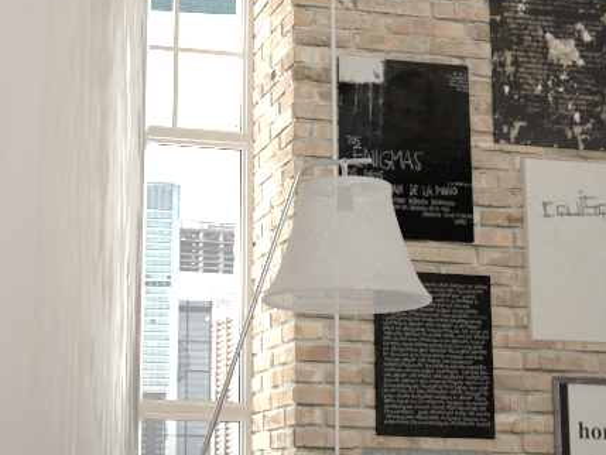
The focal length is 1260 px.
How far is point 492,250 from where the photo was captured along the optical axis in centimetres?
547

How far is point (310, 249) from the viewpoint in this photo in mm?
3300

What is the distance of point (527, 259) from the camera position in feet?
18.0

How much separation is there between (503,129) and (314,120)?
0.85 metres

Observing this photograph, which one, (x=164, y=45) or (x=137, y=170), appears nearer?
(x=137, y=170)

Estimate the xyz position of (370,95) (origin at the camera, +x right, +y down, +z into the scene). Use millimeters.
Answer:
(280, -559, 5425)

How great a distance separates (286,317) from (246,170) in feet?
3.07

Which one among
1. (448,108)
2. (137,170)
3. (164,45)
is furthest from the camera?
(164,45)

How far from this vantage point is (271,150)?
562cm

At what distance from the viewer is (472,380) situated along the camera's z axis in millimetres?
5301

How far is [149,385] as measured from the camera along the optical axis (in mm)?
5612

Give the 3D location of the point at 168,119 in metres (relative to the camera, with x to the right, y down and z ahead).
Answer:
(-0.63, -0.51, 5.89)

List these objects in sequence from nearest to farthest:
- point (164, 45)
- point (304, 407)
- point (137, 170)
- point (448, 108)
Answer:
point (137, 170) < point (304, 407) < point (448, 108) < point (164, 45)

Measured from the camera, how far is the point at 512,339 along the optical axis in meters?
5.42

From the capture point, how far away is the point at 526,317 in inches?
215

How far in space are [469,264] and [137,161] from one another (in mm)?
5279

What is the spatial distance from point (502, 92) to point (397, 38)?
1.69 ft

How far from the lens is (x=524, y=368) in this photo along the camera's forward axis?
542cm

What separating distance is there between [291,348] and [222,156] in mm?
1178

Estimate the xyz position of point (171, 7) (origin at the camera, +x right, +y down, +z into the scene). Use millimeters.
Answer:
(-629, -1051, 6009)

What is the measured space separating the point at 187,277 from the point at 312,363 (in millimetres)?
902

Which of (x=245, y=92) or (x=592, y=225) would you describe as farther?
(x=245, y=92)

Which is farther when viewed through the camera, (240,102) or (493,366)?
(240,102)
